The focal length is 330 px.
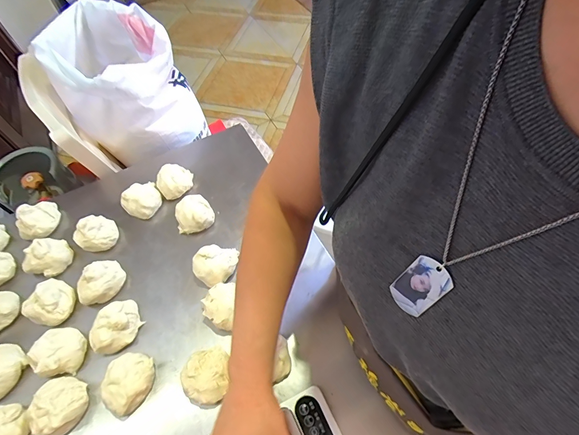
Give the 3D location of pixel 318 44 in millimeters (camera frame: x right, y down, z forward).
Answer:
(22, -131, 248)

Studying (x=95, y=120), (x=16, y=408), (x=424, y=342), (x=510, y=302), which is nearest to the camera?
(x=510, y=302)

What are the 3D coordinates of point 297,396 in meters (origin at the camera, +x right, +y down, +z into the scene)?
(0.011, 0.250, 0.453)

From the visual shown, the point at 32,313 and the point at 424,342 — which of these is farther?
the point at 32,313

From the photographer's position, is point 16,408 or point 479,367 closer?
point 479,367

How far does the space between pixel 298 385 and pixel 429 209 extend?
0.368 metres

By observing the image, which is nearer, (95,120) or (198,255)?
(198,255)

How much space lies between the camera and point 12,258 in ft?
1.924

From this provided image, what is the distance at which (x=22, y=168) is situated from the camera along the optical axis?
890 millimetres

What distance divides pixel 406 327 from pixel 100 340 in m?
0.458

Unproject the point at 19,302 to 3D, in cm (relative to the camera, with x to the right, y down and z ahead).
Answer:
(-45.4, 14.3, 54.1)

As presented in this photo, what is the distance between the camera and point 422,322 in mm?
225

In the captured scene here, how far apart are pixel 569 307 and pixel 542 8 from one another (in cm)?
13.2

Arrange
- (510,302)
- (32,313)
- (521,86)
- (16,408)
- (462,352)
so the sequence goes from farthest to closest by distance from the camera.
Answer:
(32,313) → (16,408) → (462,352) → (510,302) → (521,86)

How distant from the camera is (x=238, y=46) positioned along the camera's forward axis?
243.5 cm

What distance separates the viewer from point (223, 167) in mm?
702

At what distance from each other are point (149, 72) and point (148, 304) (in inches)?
18.84

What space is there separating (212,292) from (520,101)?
46.7 centimetres

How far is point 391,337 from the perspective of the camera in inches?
10.05

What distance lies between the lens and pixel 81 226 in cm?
58.5

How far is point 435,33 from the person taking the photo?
176 mm

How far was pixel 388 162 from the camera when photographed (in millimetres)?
219

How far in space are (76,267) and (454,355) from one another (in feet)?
2.067
